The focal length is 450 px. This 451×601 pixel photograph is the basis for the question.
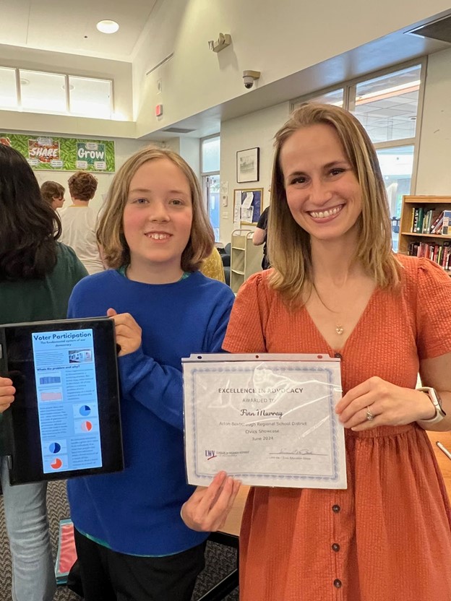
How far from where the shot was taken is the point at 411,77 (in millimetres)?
4906

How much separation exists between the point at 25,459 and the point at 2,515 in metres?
1.79

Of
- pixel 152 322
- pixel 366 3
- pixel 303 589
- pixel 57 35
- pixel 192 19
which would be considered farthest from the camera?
pixel 57 35

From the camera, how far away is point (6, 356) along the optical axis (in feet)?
3.17

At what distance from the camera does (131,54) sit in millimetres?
10078

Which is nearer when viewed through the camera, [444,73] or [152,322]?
[152,322]

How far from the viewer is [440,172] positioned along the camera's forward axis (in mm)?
4566

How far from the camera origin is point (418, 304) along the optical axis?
2.95 feet

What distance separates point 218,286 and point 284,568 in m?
0.65

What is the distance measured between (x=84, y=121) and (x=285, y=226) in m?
9.86

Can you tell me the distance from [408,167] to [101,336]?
5.00m

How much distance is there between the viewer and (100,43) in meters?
9.47

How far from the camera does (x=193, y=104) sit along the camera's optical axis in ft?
24.7

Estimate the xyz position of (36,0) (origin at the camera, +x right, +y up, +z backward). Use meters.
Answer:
(-3.10, 4.93, -7.39)

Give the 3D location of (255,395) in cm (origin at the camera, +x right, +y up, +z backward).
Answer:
(6, -18, -86)

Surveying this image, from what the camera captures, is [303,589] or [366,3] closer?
[303,589]

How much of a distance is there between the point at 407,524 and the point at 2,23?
403 inches

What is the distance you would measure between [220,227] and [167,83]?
113 inches

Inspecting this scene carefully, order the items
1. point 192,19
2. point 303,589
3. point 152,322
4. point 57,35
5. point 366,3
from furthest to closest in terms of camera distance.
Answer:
1. point 57,35
2. point 192,19
3. point 366,3
4. point 152,322
5. point 303,589

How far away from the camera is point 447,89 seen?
441cm

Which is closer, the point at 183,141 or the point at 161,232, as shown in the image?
the point at 161,232

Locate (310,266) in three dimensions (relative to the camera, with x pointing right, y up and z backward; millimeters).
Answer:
(195, 77, -1034)

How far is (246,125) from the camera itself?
24.4 ft
